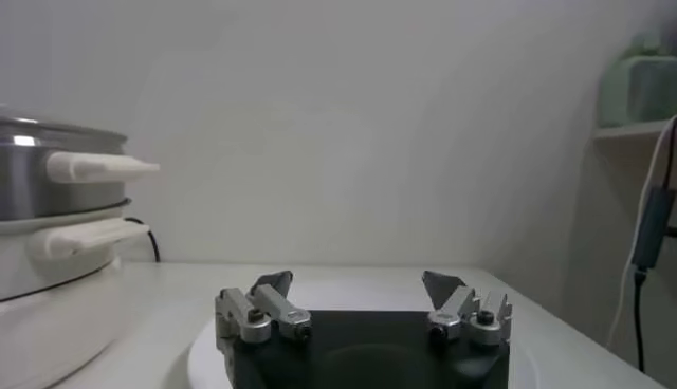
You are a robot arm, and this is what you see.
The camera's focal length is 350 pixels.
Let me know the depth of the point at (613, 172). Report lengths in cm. That's 69.5 centimeters.
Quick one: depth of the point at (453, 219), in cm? Approximately 68.4 centimeters.
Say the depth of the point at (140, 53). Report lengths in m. 0.613 meters.
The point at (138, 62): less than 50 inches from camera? Yes.
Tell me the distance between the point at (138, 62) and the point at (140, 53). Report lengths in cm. Roughly 1.7 centimeters in a straight line.
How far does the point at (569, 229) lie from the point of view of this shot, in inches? Close to 27.7 inches.
